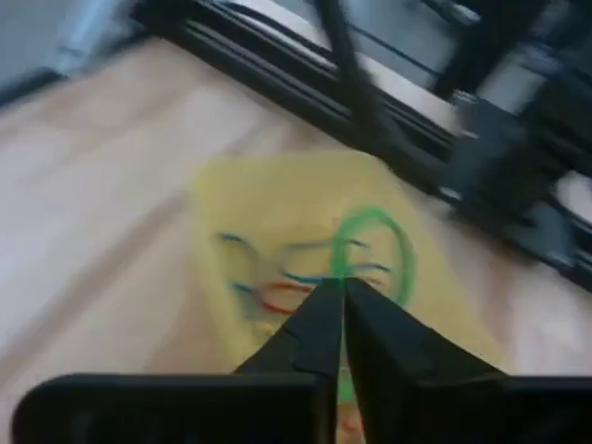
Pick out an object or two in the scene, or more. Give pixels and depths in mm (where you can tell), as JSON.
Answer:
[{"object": "green rubber band", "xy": [374, 247]}, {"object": "bin", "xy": [265, 211], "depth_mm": 268}]

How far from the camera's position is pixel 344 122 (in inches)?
14.22

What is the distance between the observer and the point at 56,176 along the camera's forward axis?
25.8 centimetres

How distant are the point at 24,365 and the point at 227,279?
11.0 centimetres

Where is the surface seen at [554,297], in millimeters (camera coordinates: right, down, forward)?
(222, 65, 337)

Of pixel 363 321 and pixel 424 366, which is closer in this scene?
pixel 424 366

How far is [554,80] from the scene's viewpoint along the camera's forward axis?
273mm

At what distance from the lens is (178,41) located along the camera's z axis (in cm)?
38.1

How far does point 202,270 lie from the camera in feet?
0.820

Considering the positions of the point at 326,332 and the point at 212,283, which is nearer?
the point at 326,332

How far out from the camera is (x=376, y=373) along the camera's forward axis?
75mm

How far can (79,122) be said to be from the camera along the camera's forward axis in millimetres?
290

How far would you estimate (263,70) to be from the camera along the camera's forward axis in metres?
0.374

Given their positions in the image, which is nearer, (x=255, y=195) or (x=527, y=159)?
(x=255, y=195)

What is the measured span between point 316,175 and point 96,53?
0.703 ft

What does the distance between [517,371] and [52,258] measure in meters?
0.310

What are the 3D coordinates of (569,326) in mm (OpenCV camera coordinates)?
(224, 86, 321)

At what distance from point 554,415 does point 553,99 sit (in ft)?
1.015
